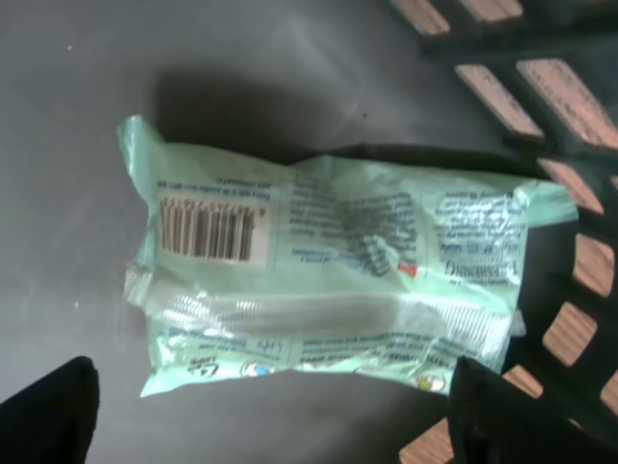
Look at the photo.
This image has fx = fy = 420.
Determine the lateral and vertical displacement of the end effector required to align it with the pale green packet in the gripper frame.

right: 16 millimeters / up: 18 millimeters

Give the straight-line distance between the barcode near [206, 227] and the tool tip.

39 millimeters

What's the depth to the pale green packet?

107 millimeters

